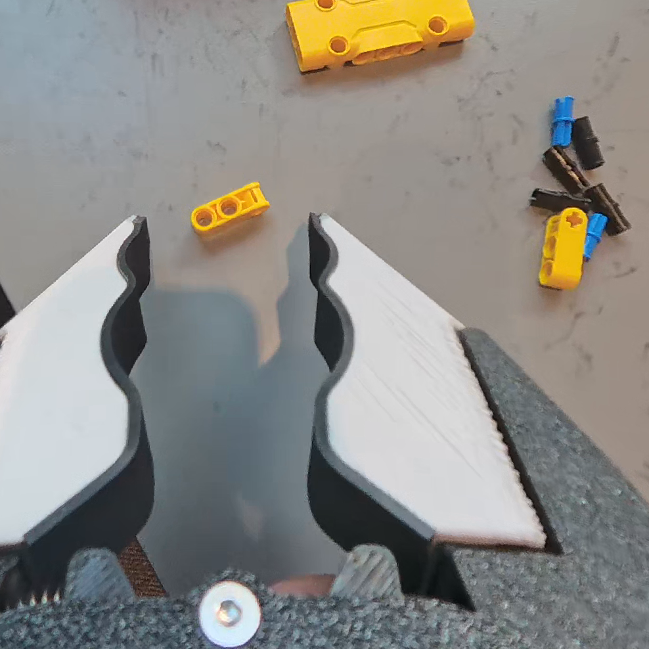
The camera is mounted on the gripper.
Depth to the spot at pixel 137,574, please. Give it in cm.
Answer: Estimated at 16.9 centimetres.
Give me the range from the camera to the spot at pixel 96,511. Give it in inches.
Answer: I'd say 2.6 inches.
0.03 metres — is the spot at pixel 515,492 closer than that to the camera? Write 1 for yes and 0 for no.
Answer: 0
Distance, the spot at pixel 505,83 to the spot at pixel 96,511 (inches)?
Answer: Around 6.9 inches.
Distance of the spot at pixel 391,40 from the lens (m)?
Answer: The camera is 0.165 metres from the spot at pixel 391,40.
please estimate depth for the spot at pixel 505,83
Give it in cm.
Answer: 17.8 centimetres.
